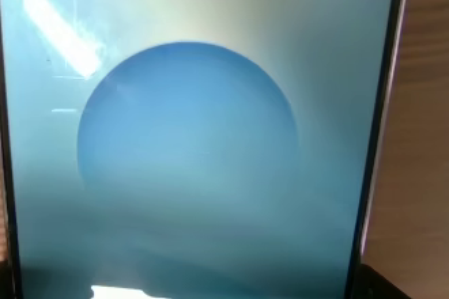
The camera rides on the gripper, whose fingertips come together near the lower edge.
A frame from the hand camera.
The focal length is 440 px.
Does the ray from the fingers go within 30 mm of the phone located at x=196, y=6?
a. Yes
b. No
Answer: b.
